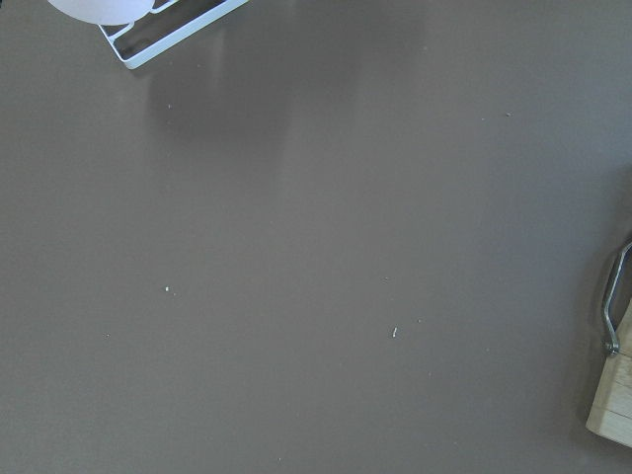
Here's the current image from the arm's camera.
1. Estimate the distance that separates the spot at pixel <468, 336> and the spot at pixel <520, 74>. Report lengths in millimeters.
The distance is about 228 mm.
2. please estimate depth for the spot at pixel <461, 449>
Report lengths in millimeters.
Approximately 362 mm.
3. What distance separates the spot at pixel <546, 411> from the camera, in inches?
About 14.4 in.
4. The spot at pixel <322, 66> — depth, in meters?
Around 0.393 m.
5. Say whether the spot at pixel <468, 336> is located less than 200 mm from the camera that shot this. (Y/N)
N
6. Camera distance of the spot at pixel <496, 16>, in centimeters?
Its depth is about 40.0 cm.
